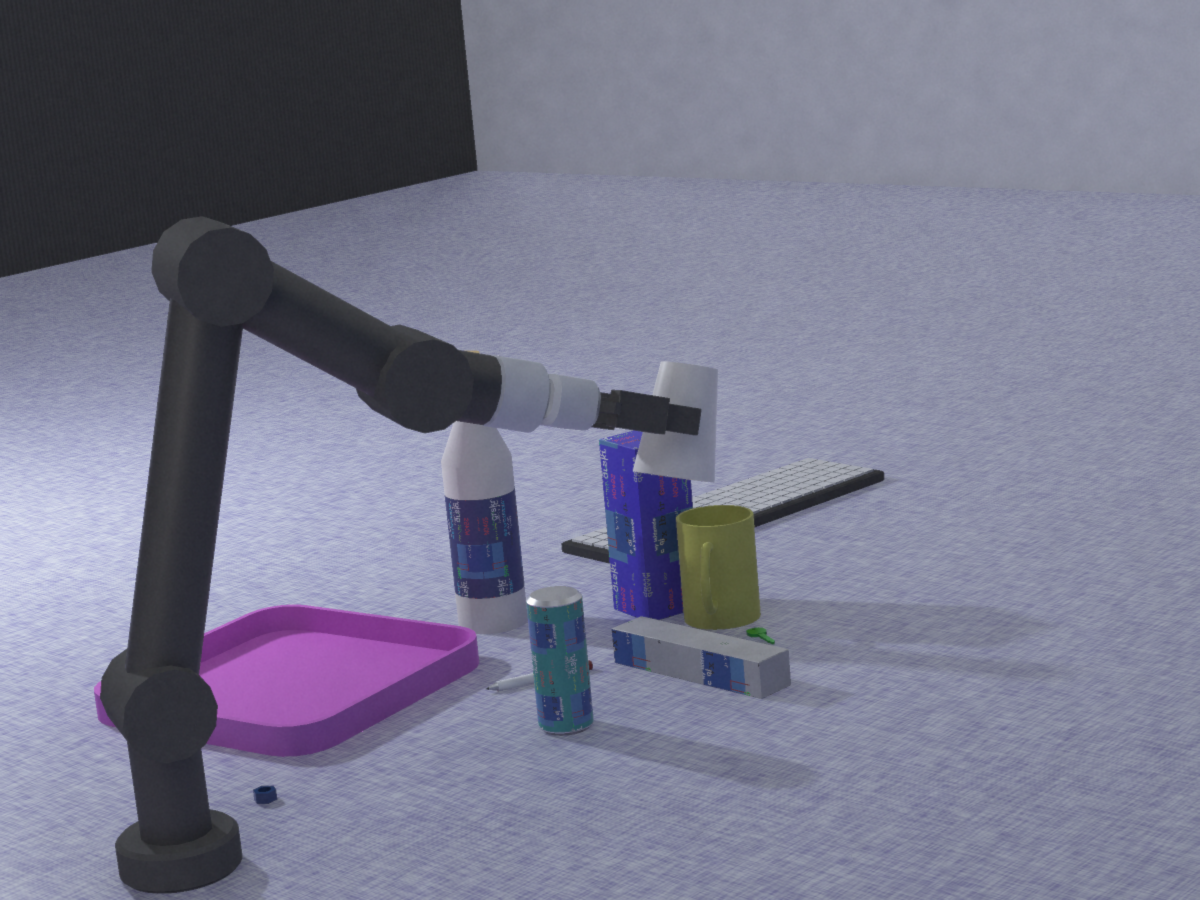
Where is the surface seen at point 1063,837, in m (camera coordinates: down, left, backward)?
(0.314, -0.376, -1.944)

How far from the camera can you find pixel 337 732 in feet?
7.513

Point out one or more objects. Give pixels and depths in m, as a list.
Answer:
- box (702, 657): 2.355 m
- can (560, 660): 2.240 m

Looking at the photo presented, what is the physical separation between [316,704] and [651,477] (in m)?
0.429

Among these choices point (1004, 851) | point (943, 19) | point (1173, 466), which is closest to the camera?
point (1004, 851)

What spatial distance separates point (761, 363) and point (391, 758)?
1.632 metres

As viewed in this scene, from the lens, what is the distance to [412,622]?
2.542 m

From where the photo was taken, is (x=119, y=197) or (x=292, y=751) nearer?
(x=292, y=751)

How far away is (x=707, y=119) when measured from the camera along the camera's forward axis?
576.4 centimetres

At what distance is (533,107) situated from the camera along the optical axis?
20.137ft

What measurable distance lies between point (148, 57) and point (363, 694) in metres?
3.387

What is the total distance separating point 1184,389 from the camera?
11.011 feet

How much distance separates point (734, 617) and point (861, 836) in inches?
22.24

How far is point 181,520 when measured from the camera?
194.7cm

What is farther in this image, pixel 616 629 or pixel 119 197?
pixel 119 197

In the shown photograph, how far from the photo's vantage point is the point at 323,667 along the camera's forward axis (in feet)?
8.225

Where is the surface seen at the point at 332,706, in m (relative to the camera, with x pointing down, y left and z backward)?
(0.256, 0.267, -2.389)

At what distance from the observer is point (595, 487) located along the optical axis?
10.243ft
